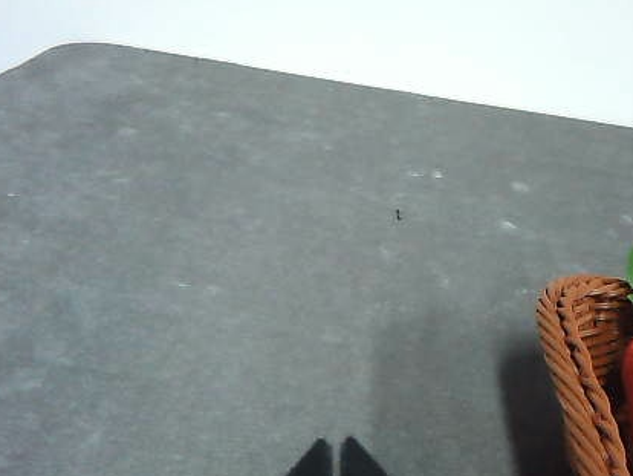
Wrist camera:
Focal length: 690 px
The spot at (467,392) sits 0.33 metres from the camera.
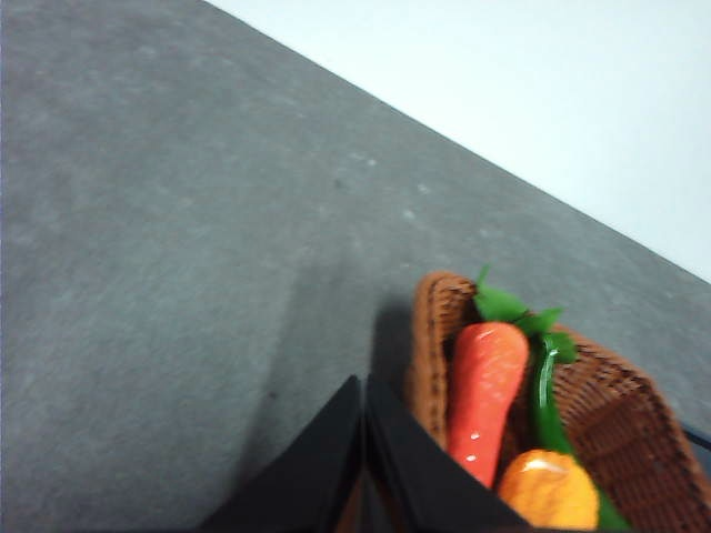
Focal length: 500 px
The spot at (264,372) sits 0.28 metres from the camera.
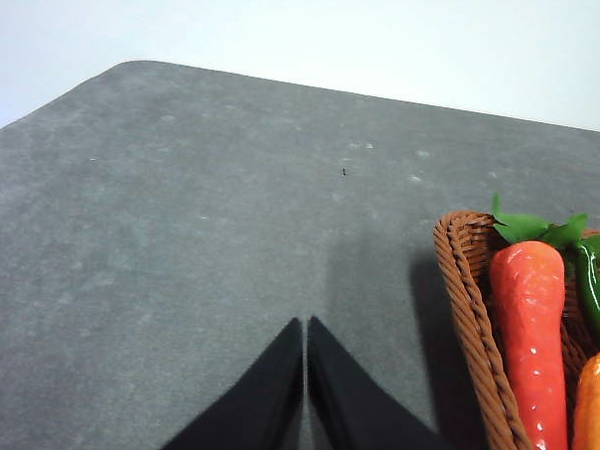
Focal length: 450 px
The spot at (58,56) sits 0.73 metres from the camera.
